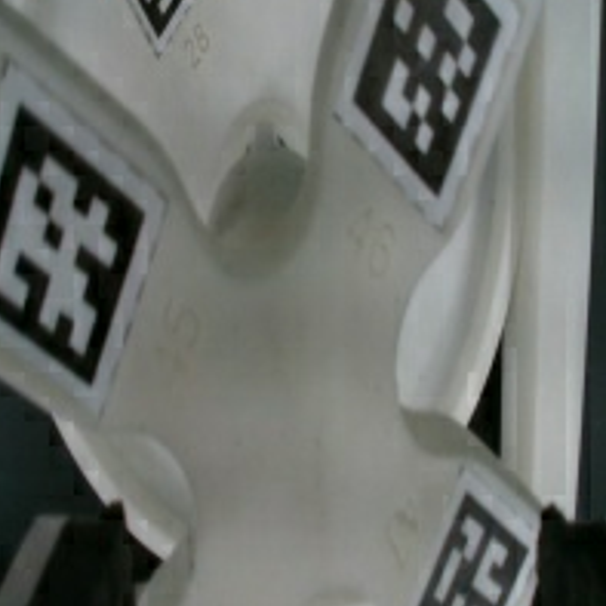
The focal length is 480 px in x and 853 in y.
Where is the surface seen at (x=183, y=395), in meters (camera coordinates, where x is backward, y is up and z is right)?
(-0.085, -0.009, -0.021)

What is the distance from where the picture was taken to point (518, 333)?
0.682 ft

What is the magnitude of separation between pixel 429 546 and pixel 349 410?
0.084 ft

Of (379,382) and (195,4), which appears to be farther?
(195,4)

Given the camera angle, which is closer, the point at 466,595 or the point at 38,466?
the point at 466,595

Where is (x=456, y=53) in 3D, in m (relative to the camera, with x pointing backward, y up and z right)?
(-0.082, 0.024, 0.026)

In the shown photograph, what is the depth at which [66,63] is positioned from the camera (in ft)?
0.24

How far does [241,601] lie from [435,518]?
0.131ft

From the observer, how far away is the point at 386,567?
9.9 cm

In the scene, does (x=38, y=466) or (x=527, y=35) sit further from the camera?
(x=38, y=466)

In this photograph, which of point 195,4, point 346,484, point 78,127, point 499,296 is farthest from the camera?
point 499,296

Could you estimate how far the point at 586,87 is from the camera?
0.18 metres

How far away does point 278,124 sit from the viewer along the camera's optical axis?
0.19 metres

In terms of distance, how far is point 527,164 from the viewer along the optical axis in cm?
18.7

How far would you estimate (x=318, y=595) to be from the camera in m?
0.10

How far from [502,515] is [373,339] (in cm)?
3.8

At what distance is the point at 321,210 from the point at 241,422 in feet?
0.09

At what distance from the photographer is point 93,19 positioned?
0.18 meters

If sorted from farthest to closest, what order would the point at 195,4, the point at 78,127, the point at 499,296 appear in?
the point at 499,296, the point at 195,4, the point at 78,127

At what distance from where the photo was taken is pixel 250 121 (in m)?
0.19

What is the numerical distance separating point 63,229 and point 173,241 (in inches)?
0.66

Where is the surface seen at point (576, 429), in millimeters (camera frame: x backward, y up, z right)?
(-203, -29, 113)

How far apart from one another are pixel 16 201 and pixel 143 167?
0.062 feet
